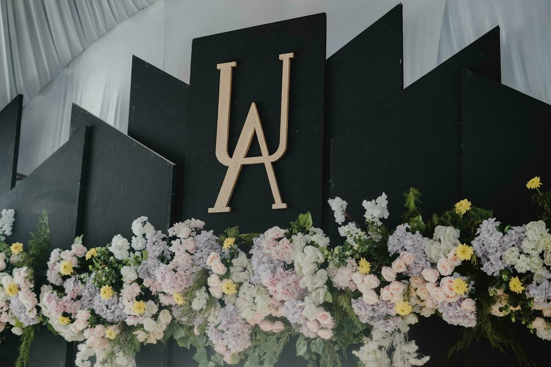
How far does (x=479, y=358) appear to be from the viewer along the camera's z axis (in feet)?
9.92

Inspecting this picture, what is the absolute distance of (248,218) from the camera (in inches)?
147

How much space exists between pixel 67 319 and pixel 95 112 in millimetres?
1937

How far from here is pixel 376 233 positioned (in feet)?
10.3

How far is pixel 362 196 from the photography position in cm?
348

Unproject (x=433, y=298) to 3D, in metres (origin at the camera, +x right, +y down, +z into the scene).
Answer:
(0.76, 0.56, 2.91)

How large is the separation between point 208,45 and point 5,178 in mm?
2101

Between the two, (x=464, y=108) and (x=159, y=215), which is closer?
(x=464, y=108)

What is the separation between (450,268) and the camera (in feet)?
9.18

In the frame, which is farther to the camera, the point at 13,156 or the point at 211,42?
the point at 13,156

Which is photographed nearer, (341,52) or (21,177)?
(341,52)

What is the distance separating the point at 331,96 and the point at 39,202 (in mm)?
2301

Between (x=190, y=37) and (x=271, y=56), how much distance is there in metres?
1.08

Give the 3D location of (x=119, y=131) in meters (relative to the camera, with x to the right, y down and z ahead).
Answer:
(-1.11, -0.37, 4.33)

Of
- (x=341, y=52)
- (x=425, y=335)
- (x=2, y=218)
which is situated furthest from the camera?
(x=2, y=218)

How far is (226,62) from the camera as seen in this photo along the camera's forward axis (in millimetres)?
4033

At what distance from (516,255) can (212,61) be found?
235 cm

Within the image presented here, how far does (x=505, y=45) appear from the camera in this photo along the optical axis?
11.5 feet

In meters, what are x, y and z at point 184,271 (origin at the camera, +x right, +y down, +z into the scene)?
(-0.53, 0.51, 3.56)

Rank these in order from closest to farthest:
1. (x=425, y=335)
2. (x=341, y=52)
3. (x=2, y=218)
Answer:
(x=425, y=335) < (x=341, y=52) < (x=2, y=218)

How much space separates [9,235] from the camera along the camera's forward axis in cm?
454

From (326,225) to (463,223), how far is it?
878mm

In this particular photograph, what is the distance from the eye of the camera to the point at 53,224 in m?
4.34
